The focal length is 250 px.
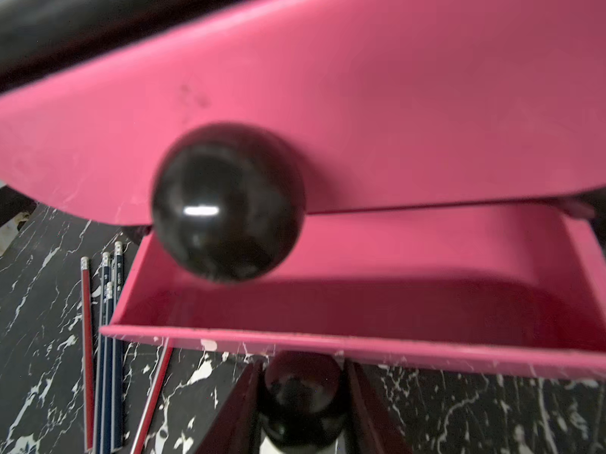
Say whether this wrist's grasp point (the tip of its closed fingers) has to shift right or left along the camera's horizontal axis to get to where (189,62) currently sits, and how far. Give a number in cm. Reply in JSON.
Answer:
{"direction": "left", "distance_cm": 2.2}

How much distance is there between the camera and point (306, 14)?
4.0cm

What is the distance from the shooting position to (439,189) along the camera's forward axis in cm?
6.1

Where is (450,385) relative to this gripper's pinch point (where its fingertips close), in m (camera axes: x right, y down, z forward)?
(0.086, 0.036, 0.054)

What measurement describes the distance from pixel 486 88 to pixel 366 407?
0.08m

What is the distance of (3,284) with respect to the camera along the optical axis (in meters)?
0.33

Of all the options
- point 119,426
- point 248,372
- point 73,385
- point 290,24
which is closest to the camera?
point 290,24

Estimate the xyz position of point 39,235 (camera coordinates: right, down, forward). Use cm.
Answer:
(-37.2, 1.1, 35.9)

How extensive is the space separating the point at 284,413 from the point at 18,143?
98 millimetres

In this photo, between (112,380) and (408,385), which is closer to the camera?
(408,385)

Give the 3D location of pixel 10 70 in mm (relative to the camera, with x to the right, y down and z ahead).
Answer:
(-61, -30, 53)

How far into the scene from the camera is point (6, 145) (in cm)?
6.9

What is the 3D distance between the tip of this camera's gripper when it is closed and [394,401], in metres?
0.09

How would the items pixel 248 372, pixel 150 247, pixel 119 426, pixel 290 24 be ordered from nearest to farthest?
pixel 290 24
pixel 248 372
pixel 150 247
pixel 119 426

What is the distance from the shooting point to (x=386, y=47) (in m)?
0.04

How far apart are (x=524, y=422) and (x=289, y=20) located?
0.648 feet

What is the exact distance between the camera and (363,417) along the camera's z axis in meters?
0.07

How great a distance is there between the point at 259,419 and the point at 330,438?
2.2 cm

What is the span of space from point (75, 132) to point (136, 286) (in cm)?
7.8

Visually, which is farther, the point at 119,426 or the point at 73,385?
the point at 73,385

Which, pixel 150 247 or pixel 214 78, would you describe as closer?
pixel 214 78

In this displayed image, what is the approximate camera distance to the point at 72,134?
6.2 cm

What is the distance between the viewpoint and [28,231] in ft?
1.22

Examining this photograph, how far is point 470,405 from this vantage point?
0.14 m

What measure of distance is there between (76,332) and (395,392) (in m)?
0.30

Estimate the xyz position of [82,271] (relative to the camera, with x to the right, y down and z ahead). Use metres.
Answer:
(-0.247, 0.046, 0.285)

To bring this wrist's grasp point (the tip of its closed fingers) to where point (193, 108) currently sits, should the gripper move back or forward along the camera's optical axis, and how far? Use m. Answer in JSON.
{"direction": "back", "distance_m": 0.042}
